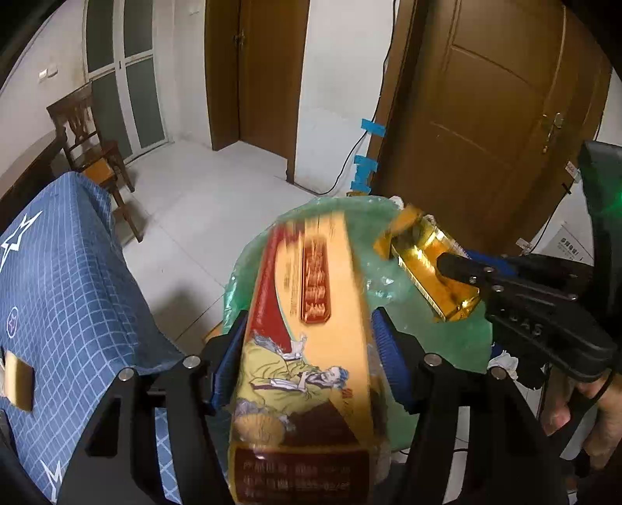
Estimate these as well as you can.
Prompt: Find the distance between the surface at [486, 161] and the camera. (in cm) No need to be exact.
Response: Somewhere near 82 centimeters.

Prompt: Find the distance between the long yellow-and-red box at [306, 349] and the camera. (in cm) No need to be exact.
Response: Somewhere near 8 centimeters.

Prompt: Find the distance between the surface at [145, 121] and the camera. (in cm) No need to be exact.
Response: Somewhere near 144 centimeters.

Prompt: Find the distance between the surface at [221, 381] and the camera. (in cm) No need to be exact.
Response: Somewhere near 7 centimeters.

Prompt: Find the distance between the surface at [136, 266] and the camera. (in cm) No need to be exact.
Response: Somewhere near 96 centimeters.

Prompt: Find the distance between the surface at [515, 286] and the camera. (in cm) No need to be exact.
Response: Somewhere near 9 centimeters.

